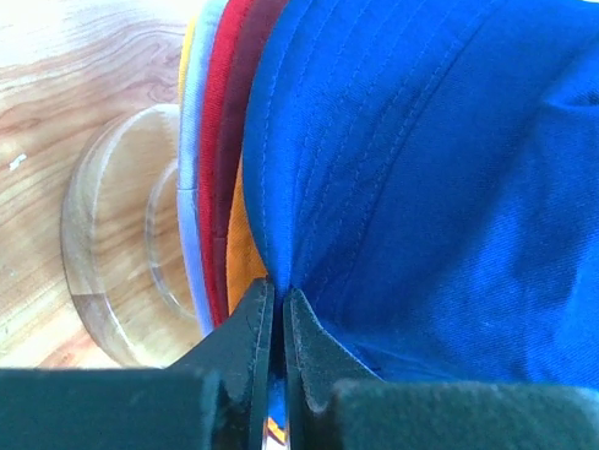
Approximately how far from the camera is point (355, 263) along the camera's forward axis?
171mm

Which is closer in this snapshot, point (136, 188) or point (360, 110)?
point (360, 110)

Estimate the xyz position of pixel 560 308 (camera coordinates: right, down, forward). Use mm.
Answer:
(81, 26, 151)

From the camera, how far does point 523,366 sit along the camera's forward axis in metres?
0.149

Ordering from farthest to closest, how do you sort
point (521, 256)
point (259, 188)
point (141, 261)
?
point (141, 261)
point (521, 256)
point (259, 188)

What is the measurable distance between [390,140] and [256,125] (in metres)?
0.060

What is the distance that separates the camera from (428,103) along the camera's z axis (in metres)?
0.185

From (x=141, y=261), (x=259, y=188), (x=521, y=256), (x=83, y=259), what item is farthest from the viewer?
(x=141, y=261)

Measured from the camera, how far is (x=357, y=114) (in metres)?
0.173

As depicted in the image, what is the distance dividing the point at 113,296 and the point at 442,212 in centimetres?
14.8

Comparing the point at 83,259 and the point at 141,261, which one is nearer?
the point at 83,259

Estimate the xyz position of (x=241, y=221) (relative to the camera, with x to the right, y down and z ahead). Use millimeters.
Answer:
(-17, -1, 141)

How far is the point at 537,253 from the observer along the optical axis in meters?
0.157

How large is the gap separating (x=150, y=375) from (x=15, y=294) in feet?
0.623

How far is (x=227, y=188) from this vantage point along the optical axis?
5.63 inches

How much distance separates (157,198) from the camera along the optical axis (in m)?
0.247

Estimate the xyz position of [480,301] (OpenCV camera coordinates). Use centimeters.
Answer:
(5.8, 2.4, 15.5)

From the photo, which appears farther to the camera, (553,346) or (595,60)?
(595,60)

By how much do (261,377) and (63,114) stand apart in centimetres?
19.2

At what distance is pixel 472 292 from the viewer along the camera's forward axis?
155 mm

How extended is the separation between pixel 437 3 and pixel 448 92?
3.8cm

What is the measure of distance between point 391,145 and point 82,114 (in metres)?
0.152

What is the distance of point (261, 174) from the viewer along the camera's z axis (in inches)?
5.37
